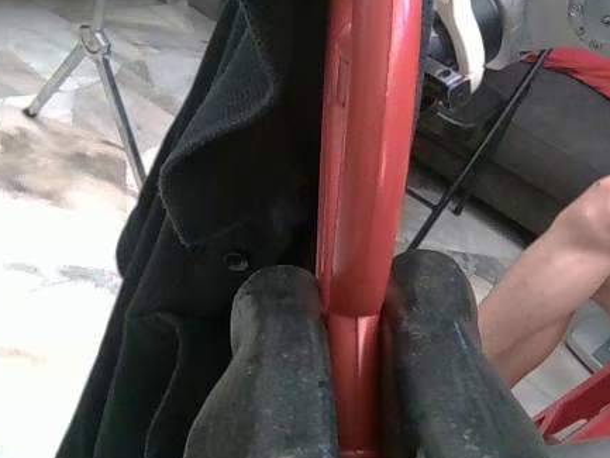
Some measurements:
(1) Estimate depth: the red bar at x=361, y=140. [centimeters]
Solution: 7 centimeters
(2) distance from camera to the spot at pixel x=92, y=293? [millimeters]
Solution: 1132 millimeters
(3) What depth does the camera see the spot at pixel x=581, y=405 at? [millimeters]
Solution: 1037 millimeters
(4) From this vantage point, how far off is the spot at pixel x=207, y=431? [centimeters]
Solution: 6 centimeters
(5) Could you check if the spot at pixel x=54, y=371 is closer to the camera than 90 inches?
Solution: yes
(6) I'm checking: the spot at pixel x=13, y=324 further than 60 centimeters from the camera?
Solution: yes
